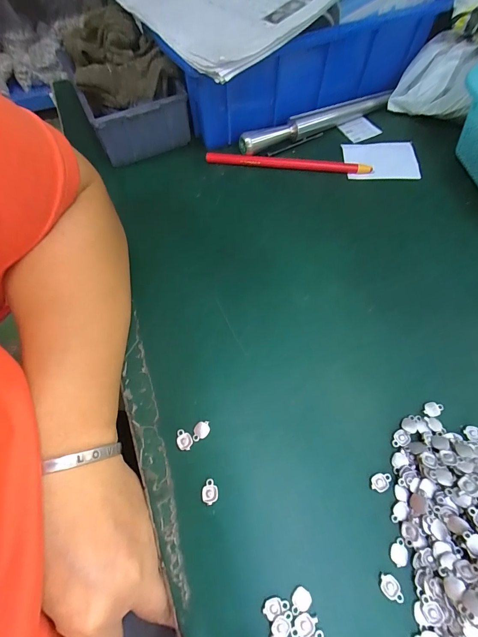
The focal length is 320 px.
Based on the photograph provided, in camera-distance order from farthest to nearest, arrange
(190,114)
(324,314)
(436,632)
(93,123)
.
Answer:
1. (190,114)
2. (93,123)
3. (324,314)
4. (436,632)

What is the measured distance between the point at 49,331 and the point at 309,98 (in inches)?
13.23

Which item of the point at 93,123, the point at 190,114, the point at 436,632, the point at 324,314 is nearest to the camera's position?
the point at 436,632

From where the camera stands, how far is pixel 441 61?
0.325m

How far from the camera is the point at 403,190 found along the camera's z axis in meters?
0.318

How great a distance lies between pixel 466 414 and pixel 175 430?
201 millimetres

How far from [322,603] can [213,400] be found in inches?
5.06

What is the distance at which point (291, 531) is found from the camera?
0.631ft

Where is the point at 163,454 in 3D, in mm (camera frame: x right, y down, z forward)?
(-50, 91, 212)

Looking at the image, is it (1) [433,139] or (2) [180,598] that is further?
(1) [433,139]

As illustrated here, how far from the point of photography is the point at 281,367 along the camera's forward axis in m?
0.241

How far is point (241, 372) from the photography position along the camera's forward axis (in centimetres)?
24.0

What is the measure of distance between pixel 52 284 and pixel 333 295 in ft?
0.672

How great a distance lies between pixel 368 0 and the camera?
0.289m

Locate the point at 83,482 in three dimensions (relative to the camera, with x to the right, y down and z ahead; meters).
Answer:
(-0.084, 0.089, 0.172)

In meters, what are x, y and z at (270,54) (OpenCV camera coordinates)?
(0.026, -0.222, 0.268)

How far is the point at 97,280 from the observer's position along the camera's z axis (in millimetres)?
215

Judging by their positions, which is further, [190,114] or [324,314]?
[190,114]

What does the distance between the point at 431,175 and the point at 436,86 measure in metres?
0.096

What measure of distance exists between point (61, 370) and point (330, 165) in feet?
1.011

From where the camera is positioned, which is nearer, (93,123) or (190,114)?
(93,123)

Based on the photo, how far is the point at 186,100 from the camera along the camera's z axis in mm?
313

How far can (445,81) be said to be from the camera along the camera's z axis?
1.071ft
